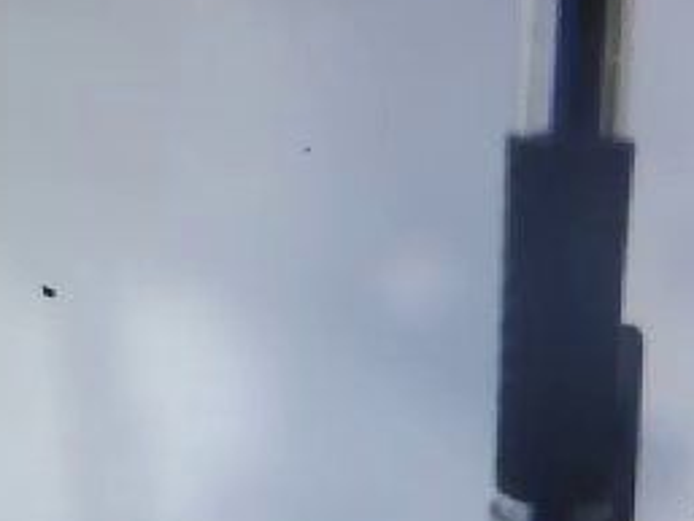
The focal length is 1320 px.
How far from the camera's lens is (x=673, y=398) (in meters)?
0.256

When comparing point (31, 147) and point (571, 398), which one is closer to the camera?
point (571, 398)

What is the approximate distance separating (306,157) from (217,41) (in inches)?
1.05

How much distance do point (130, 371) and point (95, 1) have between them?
0.226 feet

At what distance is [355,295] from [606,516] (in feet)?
0.511

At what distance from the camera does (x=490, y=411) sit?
0.257m

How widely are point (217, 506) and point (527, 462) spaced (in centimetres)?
16.5

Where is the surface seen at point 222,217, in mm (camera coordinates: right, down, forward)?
(-23, -8, 259)

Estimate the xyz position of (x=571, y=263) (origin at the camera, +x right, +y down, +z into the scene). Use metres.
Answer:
(0.017, 0.000, 0.099)

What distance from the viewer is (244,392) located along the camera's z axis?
25.9 cm

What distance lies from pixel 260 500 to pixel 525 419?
163 millimetres

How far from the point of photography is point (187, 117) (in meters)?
0.259

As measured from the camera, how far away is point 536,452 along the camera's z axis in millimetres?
102

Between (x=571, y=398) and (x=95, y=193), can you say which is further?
(x=95, y=193)

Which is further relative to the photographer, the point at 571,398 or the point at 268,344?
the point at 268,344

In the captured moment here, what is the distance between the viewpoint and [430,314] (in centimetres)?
25.7

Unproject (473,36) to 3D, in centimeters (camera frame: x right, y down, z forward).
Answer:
(2.4, -4.3, 25.6)

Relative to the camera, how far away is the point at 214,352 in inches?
10.20

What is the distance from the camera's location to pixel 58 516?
261mm

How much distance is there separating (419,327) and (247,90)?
0.181 feet

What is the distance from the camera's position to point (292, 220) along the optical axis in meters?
0.258
